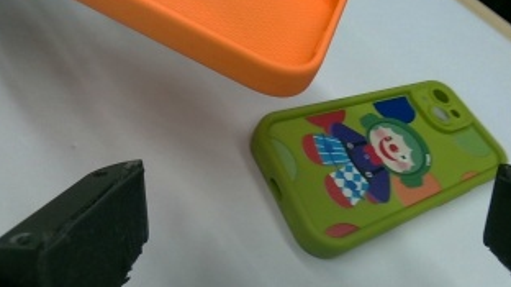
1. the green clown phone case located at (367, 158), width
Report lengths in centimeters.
7.3 centimeters
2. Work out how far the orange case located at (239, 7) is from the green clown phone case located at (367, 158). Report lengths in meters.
0.097 meters
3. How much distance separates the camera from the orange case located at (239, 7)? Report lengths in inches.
5.1 inches
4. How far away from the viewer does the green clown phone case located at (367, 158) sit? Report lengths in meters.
0.182 meters
